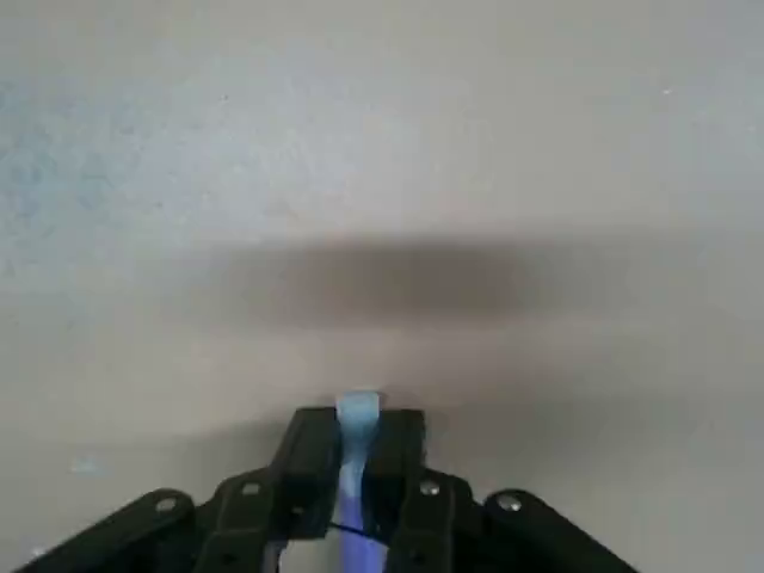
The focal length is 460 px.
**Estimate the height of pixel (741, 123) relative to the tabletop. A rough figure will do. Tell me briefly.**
Its height is 0 centimetres.

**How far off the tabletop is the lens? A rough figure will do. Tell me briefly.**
It's 16 centimetres up.

